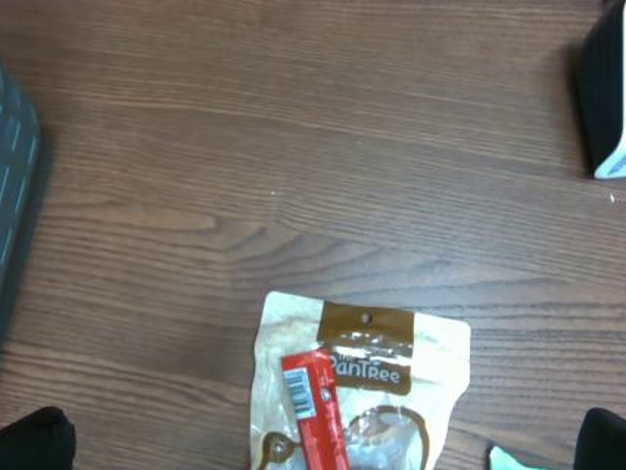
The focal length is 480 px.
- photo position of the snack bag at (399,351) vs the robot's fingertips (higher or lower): higher
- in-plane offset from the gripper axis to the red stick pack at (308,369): left by 7 millimeters, then down by 133 millimeters
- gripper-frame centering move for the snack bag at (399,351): right by 58 millimeters, then down by 132 millimeters
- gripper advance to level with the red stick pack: 191 millimeters
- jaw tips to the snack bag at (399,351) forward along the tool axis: 210 millimeters
